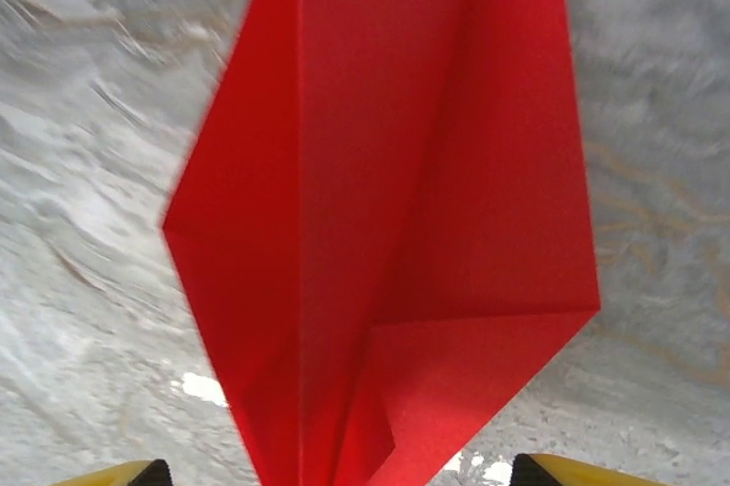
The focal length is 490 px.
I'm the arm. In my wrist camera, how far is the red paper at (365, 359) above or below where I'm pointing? Up: 0.1 inches.
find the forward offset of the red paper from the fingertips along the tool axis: 1.6 inches.
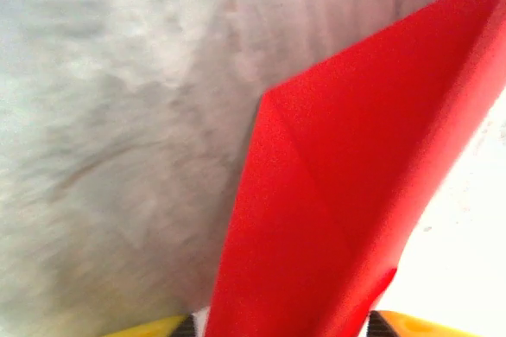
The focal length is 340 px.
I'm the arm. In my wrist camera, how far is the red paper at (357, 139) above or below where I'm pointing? Up: 2.1 inches.
